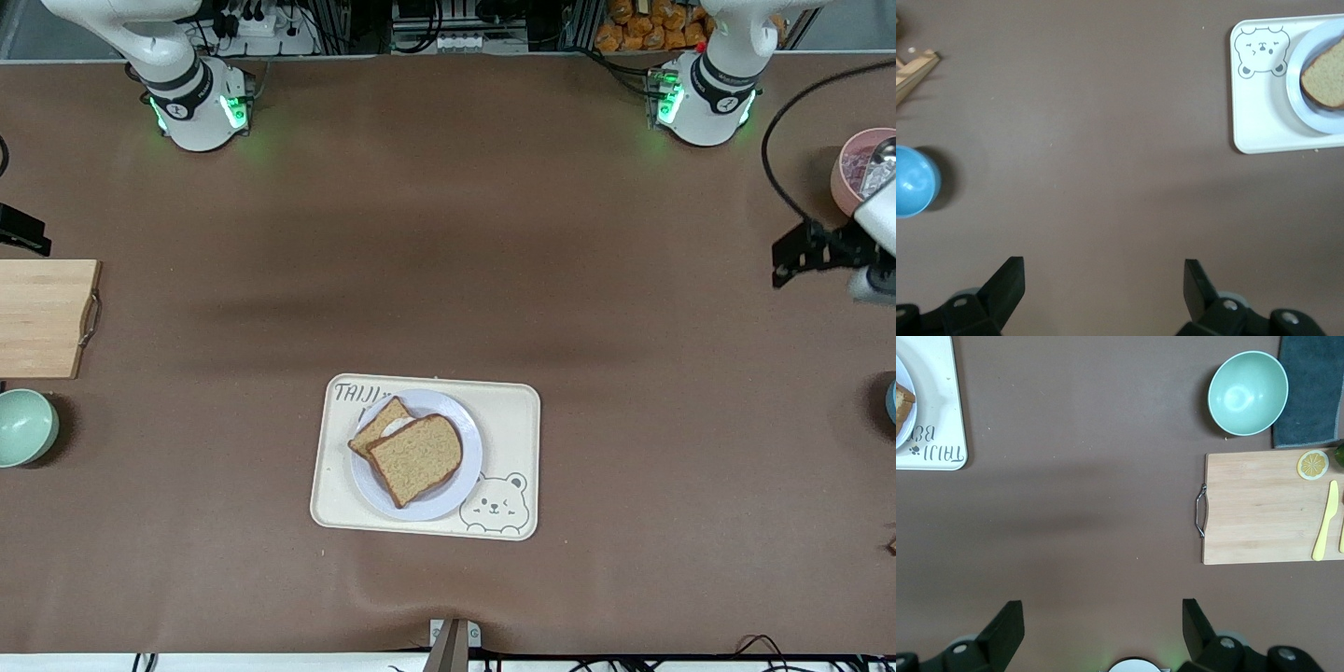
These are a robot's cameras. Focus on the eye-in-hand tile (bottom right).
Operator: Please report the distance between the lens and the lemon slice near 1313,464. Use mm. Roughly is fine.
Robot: Looks like 517 millimetres.
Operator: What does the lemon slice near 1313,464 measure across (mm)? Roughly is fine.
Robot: It measures about 60 millimetres.
